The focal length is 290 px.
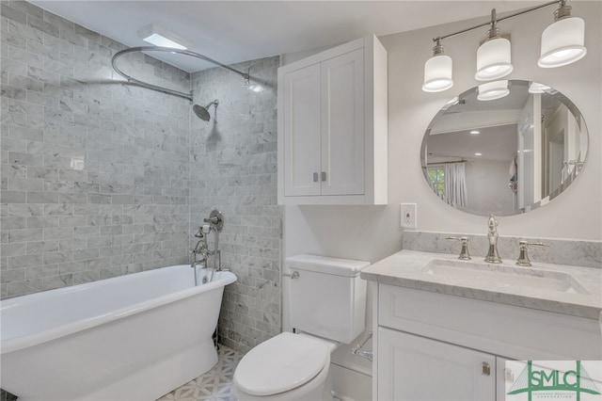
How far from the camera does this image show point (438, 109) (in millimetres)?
1647

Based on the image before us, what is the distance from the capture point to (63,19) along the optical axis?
1937mm

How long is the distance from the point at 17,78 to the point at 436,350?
2.64 meters

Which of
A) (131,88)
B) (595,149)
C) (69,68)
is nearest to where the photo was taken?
(595,149)

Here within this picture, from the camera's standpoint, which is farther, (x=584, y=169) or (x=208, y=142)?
(x=208, y=142)

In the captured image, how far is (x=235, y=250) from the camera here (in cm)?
244

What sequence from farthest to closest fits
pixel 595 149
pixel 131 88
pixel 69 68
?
pixel 131 88, pixel 69 68, pixel 595 149

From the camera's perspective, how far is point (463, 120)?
5.25 feet

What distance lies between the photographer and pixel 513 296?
0.92 metres

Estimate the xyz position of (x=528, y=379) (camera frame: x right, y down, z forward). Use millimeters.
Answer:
(722, 570, 932)

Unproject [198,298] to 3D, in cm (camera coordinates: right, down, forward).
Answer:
(-70, 67, 199)

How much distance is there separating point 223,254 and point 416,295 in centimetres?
178

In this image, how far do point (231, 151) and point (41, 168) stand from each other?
1244mm

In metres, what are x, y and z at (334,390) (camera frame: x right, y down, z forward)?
(0.22, 1.25, 1.93)

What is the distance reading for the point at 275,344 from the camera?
5.23ft

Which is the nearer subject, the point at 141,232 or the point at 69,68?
the point at 69,68

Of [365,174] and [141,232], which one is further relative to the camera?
[141,232]

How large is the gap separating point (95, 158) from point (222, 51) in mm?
1223

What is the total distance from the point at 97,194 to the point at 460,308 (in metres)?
2.36

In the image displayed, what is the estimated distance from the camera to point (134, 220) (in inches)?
93.1

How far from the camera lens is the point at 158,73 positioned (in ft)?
8.32

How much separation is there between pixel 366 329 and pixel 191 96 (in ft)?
8.12

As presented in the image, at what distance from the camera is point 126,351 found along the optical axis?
1666 mm
